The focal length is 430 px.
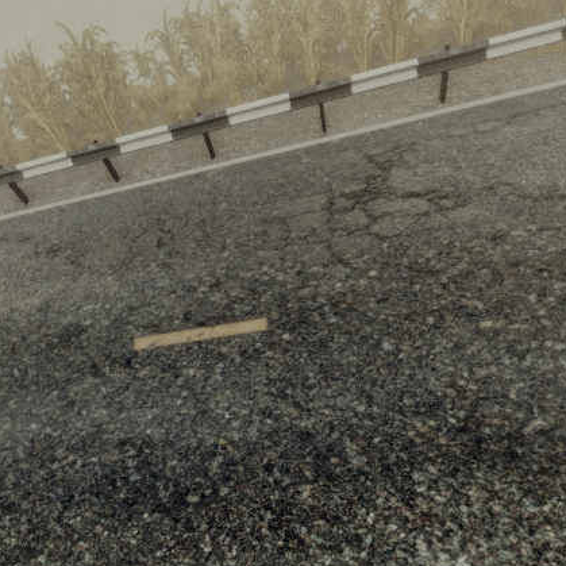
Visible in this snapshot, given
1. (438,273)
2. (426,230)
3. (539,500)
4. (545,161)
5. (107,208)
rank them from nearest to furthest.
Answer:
(539,500) → (438,273) → (426,230) → (545,161) → (107,208)

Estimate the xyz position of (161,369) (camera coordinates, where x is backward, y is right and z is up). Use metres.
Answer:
(-5.12, -1.51, -1.08)

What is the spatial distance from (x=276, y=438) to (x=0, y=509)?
3.23m

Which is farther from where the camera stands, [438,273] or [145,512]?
[438,273]

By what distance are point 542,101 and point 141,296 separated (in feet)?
21.4

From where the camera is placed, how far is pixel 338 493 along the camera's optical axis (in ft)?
13.1

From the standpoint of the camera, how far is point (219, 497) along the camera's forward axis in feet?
13.5

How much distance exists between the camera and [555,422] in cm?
409

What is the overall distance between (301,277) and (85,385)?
3.09m

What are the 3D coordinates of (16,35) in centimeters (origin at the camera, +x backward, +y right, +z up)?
(-1843, -1168, 1073)

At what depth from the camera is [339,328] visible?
506 cm

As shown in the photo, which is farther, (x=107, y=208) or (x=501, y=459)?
(x=107, y=208)

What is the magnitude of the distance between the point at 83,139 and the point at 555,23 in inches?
350

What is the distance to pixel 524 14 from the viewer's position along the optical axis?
8.68 m

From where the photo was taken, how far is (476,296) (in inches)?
198

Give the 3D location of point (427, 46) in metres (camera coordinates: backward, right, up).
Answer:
(-8.92, 2.67, 4.44)

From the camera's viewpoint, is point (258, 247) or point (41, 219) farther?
point (41, 219)

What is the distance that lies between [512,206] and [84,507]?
610 centimetres

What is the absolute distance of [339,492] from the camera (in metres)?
3.99

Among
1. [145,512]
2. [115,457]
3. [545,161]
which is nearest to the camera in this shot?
[145,512]

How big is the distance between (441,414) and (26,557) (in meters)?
4.46

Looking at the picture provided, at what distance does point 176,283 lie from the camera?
19.7 feet

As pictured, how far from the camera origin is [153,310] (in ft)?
18.9
